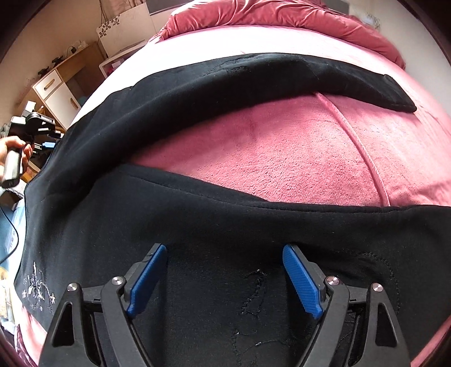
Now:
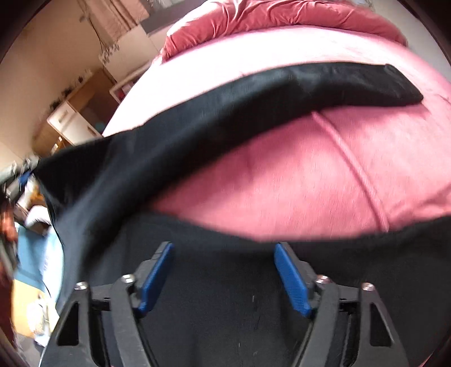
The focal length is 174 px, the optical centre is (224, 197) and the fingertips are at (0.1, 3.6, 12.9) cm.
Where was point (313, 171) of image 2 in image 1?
[319, 141]
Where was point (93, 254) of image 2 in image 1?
[59, 214]
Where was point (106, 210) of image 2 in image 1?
[81, 164]
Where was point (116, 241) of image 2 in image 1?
[90, 197]
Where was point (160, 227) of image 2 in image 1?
[144, 181]
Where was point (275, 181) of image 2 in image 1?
[280, 144]
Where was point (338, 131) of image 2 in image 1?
[341, 112]
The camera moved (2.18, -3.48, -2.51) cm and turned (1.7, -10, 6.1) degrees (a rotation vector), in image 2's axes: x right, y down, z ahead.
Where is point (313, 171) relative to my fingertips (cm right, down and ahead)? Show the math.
Same point in image 1: (319, 141)
Lens distortion: too large to triangulate
Depth by eye ≈ 14.8 cm
Right of the camera ≈ 8.4 cm
Down from the camera ≈ -2.4 cm
From the fingertips = (right, down, depth) - fingertips = (8.4, -2.4, 14.8) - (0.1, 3.6, 12.9) = (8.3, -6.0, 1.9) cm
Is that point where the fingertips would close? no
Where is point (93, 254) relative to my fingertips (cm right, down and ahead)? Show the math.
Same point in image 1: (59, 214)
Lens distortion: too large to triangulate
Depth by eye ≈ 18.2 cm
Right of the camera ≈ -18.5 cm
Down from the camera ≈ 8.0 cm
From the fingertips = (right, down, depth) - fingertips = (-18.5, 8.0, 18.2) - (0.1, 3.6, 12.9) = (-18.6, 4.4, 5.3) cm
Is that point where the fingertips would close? no
